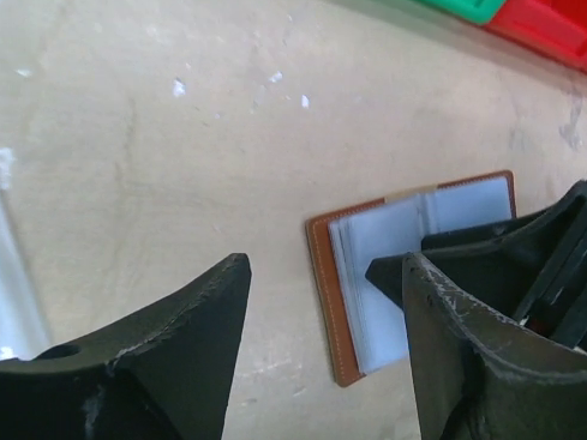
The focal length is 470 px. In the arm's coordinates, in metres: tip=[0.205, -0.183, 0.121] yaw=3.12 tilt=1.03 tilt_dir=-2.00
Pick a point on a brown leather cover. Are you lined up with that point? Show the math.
Brown leather cover: at (348, 373)
Where the gripper would land, going straight down: (212, 246)
Offset right in the image ≈ 0.083 m
Offset up in the image ≈ -0.077 m
Image right, in the arm's axes = (cos(yaw), sin(yaw)) = (cos(3.12), sin(3.12)) = (-1.000, 0.022)
Image up, in the arm's axes = (-sin(yaw), cos(yaw)) = (-0.022, -1.000)
Move = offset right × image right + offset up × image up = 0.083 × (-1.000, 0.022) + (-0.077) × (-0.022, -1.000) = (-0.081, 0.079) m
New position = tip + move = (0.205, -0.183) + (-0.081, 0.079) = (0.124, -0.104) m
Distance to move = √((-0.081)² + 0.079²) = 0.113 m
Lined up (within 0.02 m)? 0.113 ≥ 0.02, so no
